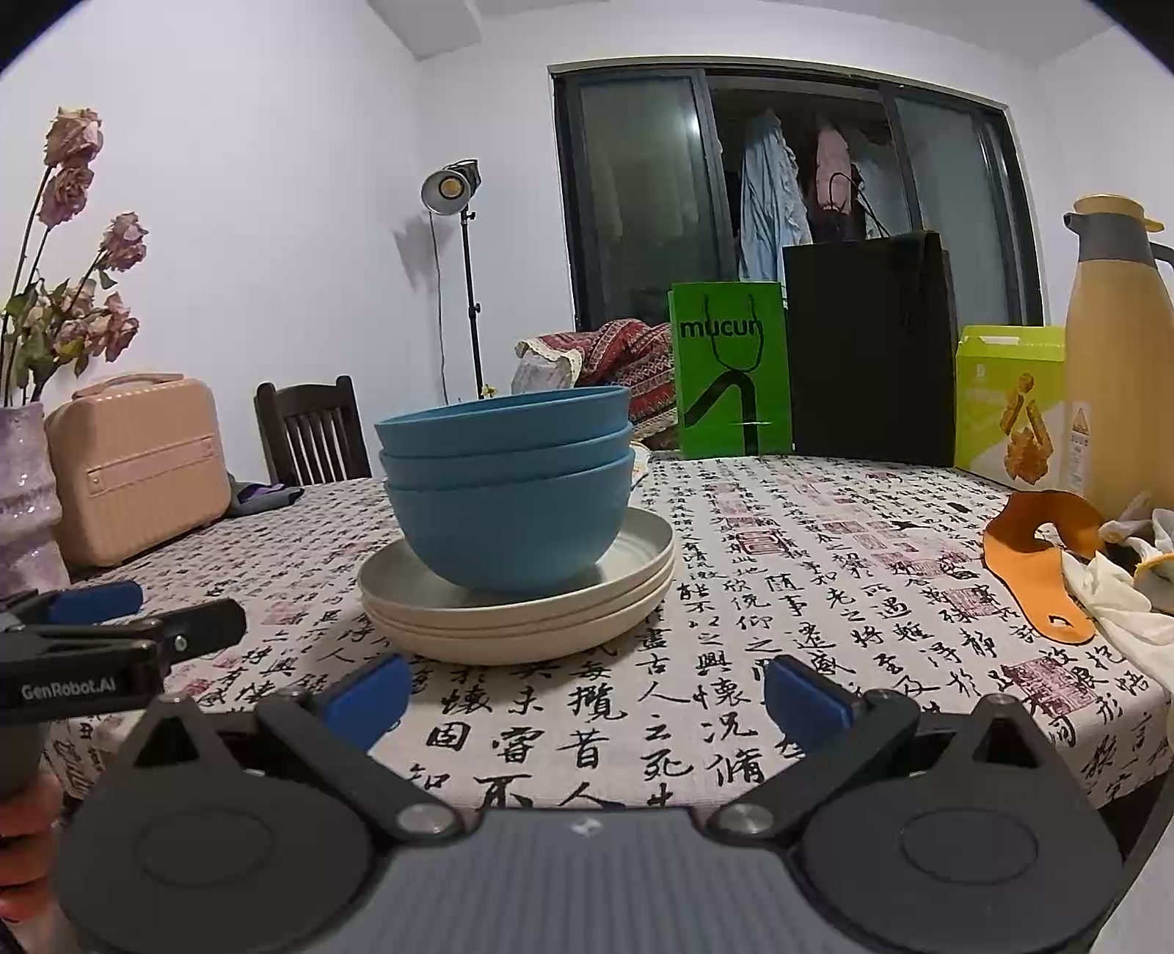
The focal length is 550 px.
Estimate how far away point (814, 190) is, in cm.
231.3
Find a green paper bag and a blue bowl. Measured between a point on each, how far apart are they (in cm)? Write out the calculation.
Green paper bag: at (727, 326), depth: about 75.8 cm
Blue bowl: at (503, 538), depth: about 27.1 cm
Offset in the image plane: about 39.6 cm
Depth offset = 75.8 - 27.1 = 48.7 cm
Straight-line distance = sqrt(offset in the image plane^2 + depth offset^2) = sqrt(39.6^2 + 48.7^2) = 62.8 cm
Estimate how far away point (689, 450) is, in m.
0.820
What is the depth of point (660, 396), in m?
1.335
